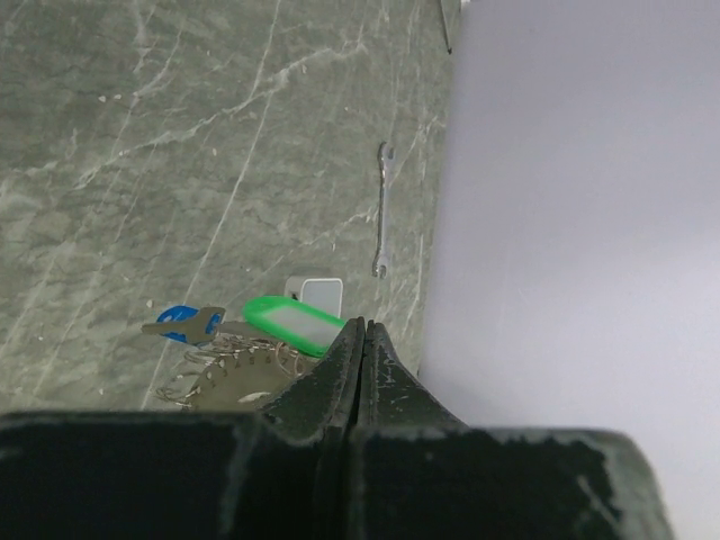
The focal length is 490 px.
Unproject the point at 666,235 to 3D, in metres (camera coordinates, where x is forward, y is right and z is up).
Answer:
(0.641, 0.422, 0.047)

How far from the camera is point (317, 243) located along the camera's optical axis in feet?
1.735

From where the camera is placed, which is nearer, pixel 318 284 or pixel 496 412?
pixel 318 284

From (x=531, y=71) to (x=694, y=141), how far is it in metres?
0.258

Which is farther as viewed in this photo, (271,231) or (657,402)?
(657,402)

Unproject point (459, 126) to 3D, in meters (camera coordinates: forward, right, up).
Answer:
(0.809, 0.168, 0.241)

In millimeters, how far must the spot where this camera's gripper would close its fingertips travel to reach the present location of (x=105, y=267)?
260

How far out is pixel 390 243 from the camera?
25.94 inches

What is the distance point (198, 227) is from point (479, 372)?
54.5cm

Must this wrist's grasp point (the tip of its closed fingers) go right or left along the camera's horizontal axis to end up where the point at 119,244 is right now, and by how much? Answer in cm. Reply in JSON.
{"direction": "left", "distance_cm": 16.9}

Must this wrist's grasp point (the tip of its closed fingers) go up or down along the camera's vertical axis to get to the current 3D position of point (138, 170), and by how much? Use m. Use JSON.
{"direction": "up", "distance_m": 0.089}

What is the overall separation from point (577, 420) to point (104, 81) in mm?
710

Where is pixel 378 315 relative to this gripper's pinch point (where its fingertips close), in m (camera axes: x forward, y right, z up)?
(0.507, 0.023, -0.043)

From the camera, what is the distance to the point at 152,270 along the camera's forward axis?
0.370 metres

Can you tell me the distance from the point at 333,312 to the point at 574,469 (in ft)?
1.635

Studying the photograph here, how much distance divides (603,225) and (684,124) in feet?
0.552

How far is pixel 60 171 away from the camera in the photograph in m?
0.310

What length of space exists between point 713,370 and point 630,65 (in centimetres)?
43.7

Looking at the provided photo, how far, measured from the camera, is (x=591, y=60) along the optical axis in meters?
0.697

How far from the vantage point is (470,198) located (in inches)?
31.39

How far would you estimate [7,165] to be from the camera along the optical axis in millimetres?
286

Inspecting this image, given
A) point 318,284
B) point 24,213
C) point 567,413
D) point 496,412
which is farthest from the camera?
point 496,412

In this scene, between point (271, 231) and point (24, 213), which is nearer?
point (24, 213)

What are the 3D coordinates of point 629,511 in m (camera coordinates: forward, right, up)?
(0.029, 0.017, -0.015)

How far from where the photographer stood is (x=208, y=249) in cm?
41.0

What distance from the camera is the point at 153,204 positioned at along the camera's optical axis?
14.34 inches

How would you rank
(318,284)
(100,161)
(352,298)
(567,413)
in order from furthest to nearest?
(567,413) > (352,298) > (318,284) > (100,161)
